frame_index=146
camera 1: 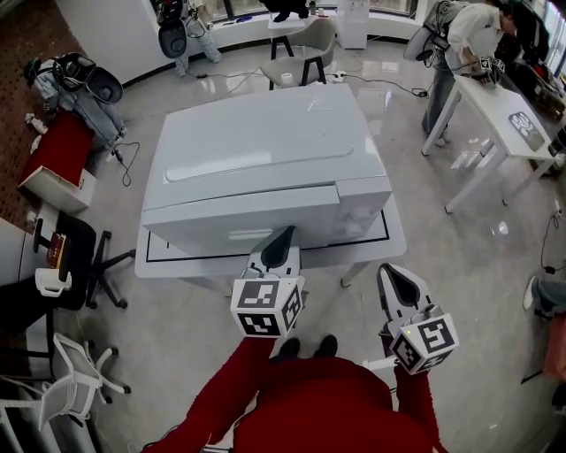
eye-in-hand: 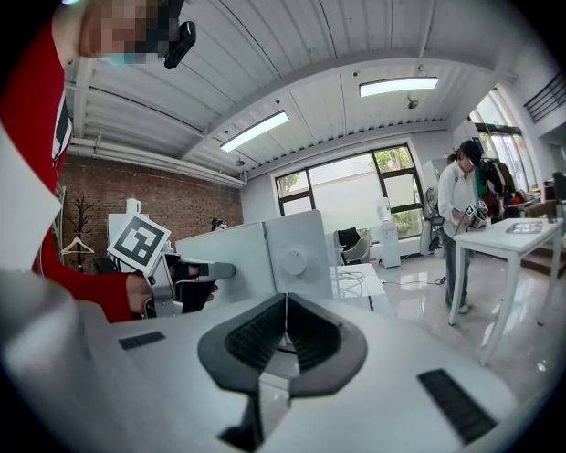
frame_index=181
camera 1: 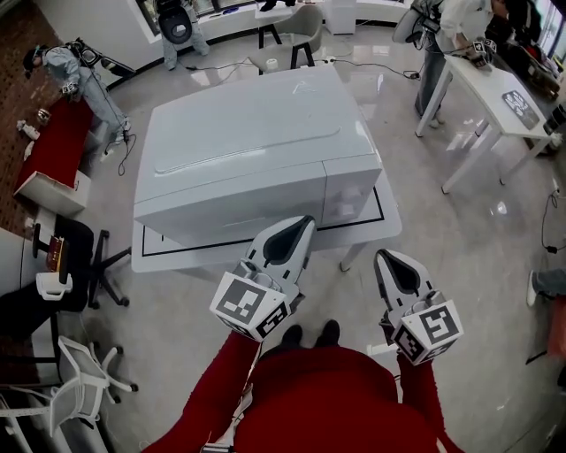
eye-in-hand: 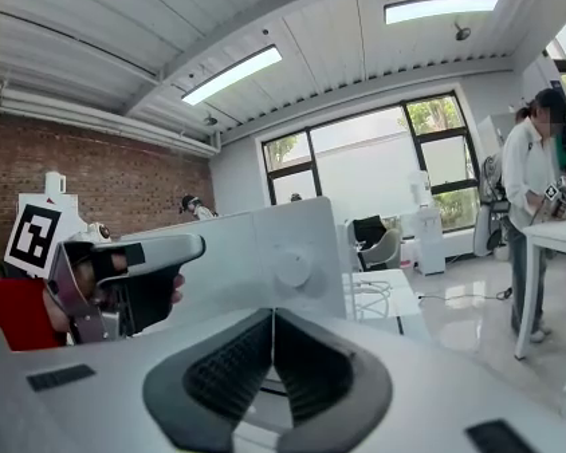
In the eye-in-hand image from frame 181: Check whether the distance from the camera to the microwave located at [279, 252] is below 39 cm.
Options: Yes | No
Yes
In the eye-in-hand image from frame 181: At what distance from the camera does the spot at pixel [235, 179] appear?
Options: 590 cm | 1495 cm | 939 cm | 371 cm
371 cm
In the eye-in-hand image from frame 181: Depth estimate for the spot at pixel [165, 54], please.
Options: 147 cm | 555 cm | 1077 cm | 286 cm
147 cm
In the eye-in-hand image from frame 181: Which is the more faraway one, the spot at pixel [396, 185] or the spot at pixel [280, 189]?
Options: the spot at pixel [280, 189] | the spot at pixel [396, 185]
the spot at pixel [280, 189]
